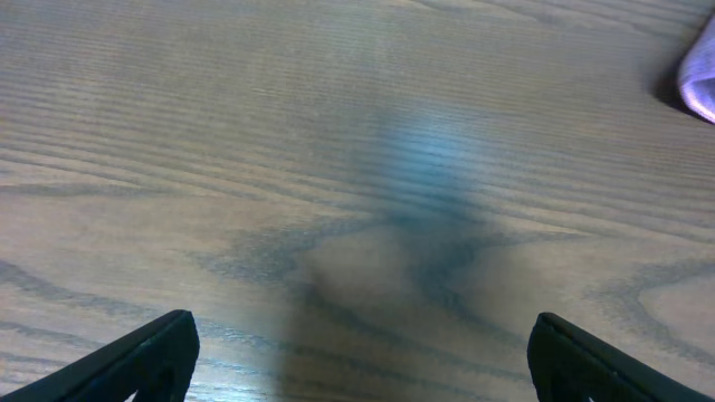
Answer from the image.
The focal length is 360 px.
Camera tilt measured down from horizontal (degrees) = 67 degrees
